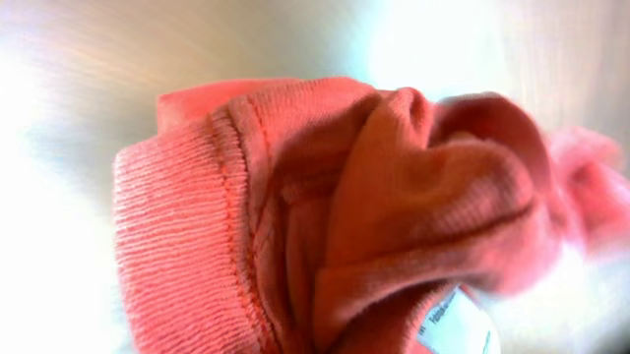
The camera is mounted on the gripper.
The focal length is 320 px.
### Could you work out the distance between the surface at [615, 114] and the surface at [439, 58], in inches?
8.6 inches or so.

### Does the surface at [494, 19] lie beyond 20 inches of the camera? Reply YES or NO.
NO

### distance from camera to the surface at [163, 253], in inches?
The camera is 2.9 inches from the surface at [163, 253].

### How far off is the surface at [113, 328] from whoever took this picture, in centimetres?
About 13.1 centimetres from the camera.

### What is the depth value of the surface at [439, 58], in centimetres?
Its depth is about 17.5 centimetres.

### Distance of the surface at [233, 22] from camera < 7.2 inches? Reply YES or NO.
YES

